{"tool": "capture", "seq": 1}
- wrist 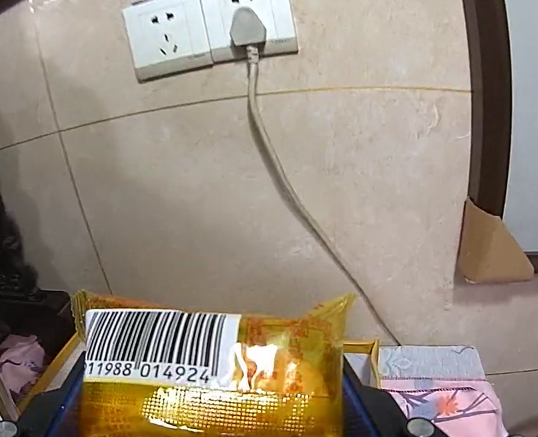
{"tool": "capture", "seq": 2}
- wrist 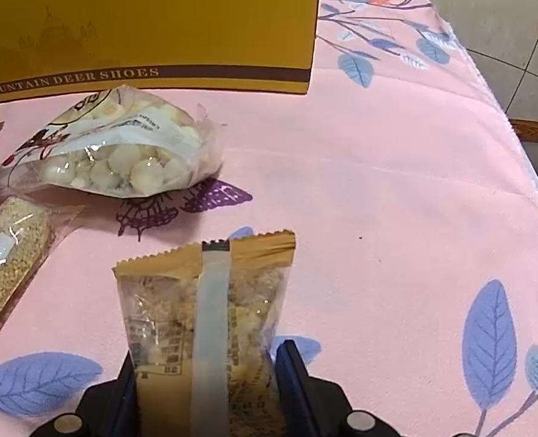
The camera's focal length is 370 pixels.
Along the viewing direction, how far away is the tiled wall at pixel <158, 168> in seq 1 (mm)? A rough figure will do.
Looking through the camera, the tiled wall at pixel <158, 168> in seq 1 is about 410 millimeters away.
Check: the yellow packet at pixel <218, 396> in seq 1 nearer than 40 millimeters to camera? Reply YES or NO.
NO.
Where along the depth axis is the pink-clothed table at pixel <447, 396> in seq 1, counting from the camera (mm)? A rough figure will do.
The pink-clothed table at pixel <447, 396> in seq 1 is at a depth of 367 millimeters.
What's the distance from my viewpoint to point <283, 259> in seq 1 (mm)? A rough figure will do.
Seen from the camera, point <283, 259> in seq 1 lies at a depth of 437 millimeters.
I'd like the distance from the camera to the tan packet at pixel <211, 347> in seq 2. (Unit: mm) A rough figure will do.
In camera coordinates, the tan packet at pixel <211, 347> in seq 2 has a depth of 99 millimeters.
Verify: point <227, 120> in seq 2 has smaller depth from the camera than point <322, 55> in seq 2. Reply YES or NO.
YES.
